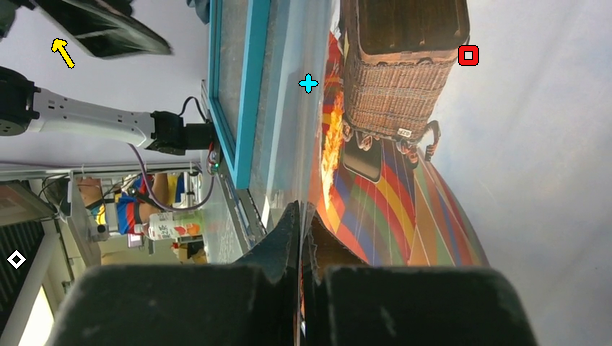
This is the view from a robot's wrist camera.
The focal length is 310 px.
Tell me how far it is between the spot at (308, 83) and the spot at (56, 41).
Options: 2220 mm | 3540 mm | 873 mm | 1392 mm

873 mm

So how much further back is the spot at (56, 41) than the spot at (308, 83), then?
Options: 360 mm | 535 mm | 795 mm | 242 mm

535 mm

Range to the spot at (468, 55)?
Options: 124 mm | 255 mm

124 mm

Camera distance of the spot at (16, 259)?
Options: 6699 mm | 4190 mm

4190 mm

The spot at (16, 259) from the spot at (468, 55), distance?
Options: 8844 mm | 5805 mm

5805 mm

